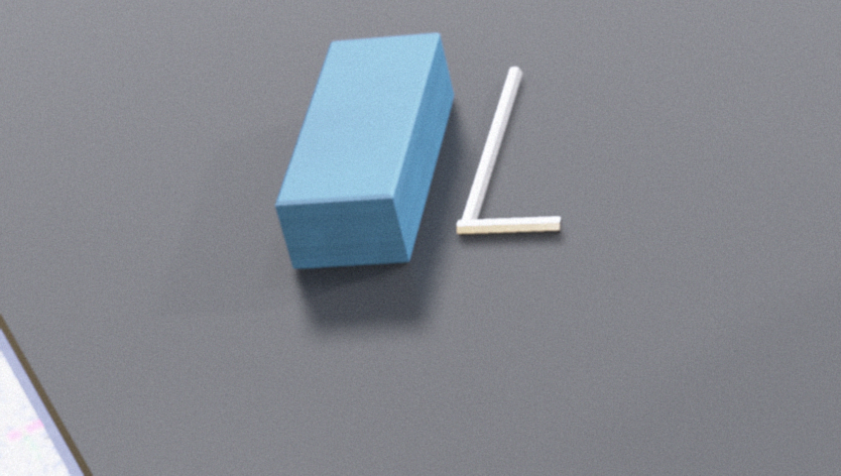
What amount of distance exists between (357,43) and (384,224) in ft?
0.269

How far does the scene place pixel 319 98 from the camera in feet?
2.535

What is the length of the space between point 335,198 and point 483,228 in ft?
0.141

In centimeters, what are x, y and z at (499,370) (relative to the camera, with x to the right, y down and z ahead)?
(2.1, 3.5, 69.4)

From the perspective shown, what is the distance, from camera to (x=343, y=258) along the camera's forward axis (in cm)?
74.2

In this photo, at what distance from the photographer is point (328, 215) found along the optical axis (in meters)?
0.734

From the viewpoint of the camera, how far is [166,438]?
2.295 feet

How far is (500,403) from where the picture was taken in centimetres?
68.4

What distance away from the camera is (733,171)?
2.441 feet

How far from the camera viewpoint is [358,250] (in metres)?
0.740

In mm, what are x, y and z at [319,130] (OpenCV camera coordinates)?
(-29, -31, 759)

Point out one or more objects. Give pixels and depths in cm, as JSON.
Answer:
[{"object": "block", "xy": [366, 153], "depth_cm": 74.5}]

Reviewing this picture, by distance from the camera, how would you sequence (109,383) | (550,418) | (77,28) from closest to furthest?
1. (550,418)
2. (109,383)
3. (77,28)

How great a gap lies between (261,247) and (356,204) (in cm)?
4.3

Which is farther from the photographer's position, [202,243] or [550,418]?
[202,243]

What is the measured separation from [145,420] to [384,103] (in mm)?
121

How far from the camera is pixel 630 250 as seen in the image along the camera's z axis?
0.724 metres
